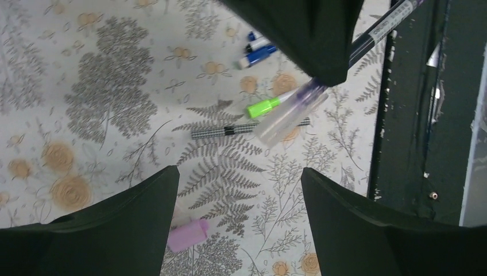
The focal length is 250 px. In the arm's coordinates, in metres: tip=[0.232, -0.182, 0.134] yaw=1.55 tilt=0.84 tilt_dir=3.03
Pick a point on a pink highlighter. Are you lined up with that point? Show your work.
Pink highlighter: pixel (188, 235)
Spot straight below the gripper: (230, 153)
Gap right in the image ≈ -0.044 m
Gap up in the image ≈ -0.085 m
Image right, in the arm's axes = (cos(yaw), sin(yaw)) = (cos(1.55), sin(1.55)) = (0.021, 1.000)
Image up, in the arm's axes = (-sin(yaw), cos(yaw)) = (-1.000, 0.021)
Move = gap right × image right + gap up × image up = -0.044 × (0.021, 1.000) + (-0.085) × (-1.000, 0.021) = (0.084, -0.046) m
Goal = tip + move = (0.232, -0.182) + (0.084, -0.046) = (0.316, -0.228) m
Length of the move = √(0.084² + (-0.046)²) = 0.096 m
Lined up (within 0.02 m)? 0.096 ≥ 0.02, so no
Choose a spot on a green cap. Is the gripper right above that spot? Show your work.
Green cap: pixel (258, 109)
Spot straight below the gripper: (230, 153)
Gap right in the image ≈ 0.029 m
Gap up in the image ≈ 0.048 m
Image right, in the arm's axes = (cos(yaw), sin(yaw)) = (cos(1.55), sin(1.55)) = (0.021, 1.000)
Image up, in the arm's axes = (-sin(yaw), cos(yaw)) = (-1.000, 0.021)
Move = gap right × image right + gap up × image up = 0.029 × (0.021, 1.000) + 0.048 × (-1.000, 0.021) = (-0.047, 0.030) m
Goal = tip + move = (0.232, -0.182) + (-0.047, 0.030) = (0.185, -0.152) m
Length of the move = √((-0.047)² + 0.030²) = 0.056 m
Lined up (within 0.02 m)? 0.056 ≥ 0.02, so no
